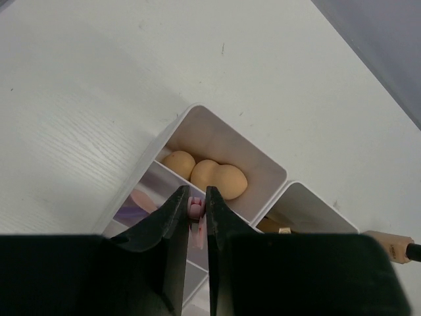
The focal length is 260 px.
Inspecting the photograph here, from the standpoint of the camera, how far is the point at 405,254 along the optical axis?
35.8 centimetres

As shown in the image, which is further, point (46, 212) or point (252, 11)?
point (252, 11)

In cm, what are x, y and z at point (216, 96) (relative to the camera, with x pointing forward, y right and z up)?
(33.2, 1.2, 8.5)

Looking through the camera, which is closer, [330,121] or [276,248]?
[276,248]

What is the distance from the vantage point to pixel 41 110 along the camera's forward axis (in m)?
0.252

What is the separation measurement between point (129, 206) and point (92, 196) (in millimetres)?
61

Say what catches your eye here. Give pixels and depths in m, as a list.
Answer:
- pink stick [195, 209]: 0.127 m

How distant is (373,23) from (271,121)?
27.9 centimetres

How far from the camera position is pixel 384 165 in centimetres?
45.9

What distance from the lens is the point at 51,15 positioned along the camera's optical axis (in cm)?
26.2

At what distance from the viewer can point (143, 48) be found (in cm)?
29.8

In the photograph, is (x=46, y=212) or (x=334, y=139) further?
(x=334, y=139)

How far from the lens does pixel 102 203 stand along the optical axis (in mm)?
268

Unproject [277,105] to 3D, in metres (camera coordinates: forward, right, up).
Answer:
(0.371, 0.100, 0.082)

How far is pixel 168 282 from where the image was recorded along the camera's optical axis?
0.074 m

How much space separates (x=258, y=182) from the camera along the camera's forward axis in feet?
0.745

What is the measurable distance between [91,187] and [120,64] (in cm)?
13.9

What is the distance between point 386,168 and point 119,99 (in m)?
0.463
